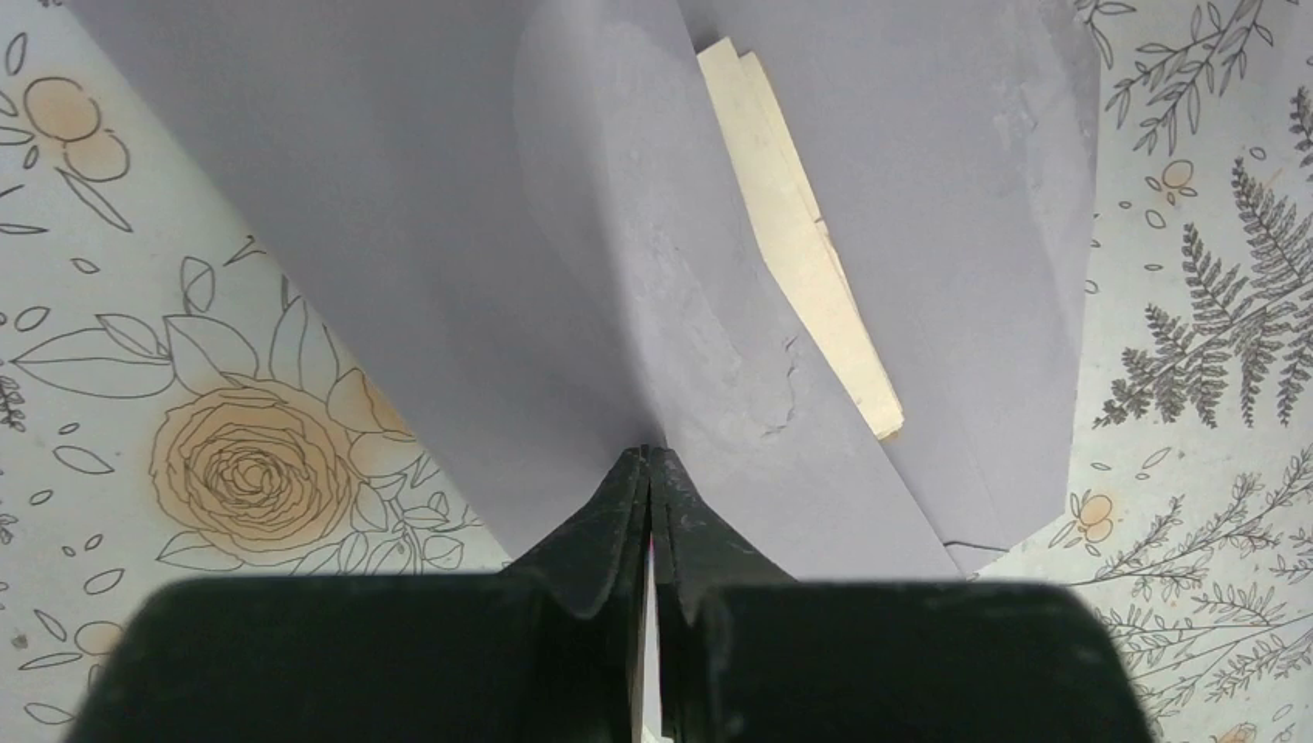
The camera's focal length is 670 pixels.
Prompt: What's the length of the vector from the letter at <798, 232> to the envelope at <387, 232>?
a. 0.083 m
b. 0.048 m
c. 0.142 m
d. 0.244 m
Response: a. 0.083 m

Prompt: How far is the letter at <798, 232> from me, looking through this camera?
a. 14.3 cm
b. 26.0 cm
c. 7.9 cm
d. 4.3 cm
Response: a. 14.3 cm

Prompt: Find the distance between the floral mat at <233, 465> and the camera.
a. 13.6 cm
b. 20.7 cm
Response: a. 13.6 cm

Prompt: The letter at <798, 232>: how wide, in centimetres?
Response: 1.6 cm.

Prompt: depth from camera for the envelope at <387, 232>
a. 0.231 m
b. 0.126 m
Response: b. 0.126 m

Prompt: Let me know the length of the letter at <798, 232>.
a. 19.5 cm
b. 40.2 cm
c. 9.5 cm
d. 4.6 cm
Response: c. 9.5 cm

